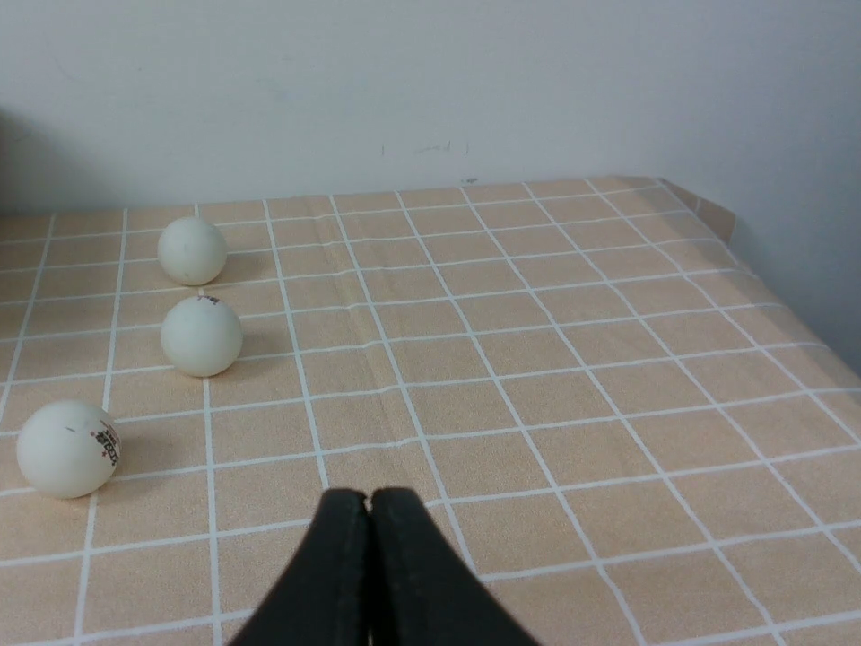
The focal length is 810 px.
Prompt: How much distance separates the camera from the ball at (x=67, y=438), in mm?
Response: Around 316 mm

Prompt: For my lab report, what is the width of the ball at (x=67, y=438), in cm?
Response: Around 3.9 cm

